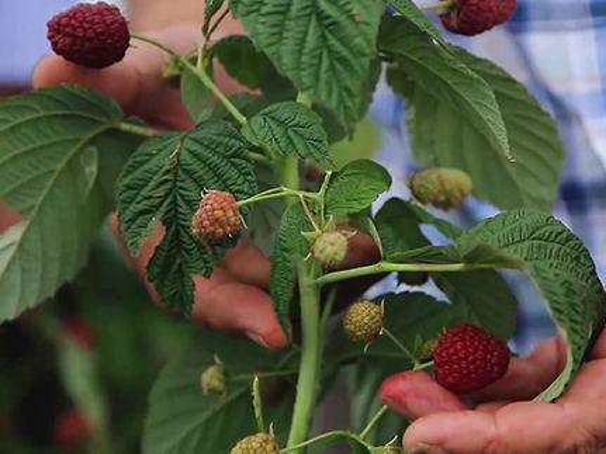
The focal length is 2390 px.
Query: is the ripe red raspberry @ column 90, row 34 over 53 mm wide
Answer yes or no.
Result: no
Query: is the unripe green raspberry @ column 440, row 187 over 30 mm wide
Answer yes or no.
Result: no
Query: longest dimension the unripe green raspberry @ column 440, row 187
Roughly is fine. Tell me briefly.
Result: It's about 17 mm long.
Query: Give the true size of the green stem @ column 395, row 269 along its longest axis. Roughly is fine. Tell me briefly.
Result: Roughly 46 mm.
